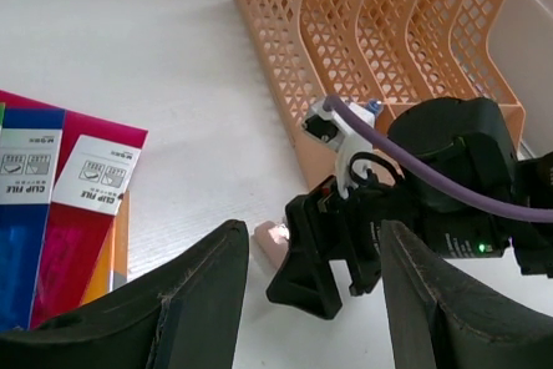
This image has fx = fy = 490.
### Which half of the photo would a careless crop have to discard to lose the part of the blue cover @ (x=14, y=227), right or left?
left

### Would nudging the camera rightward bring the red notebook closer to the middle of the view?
no

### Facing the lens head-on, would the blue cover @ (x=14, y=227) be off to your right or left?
right

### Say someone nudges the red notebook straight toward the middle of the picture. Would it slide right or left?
right

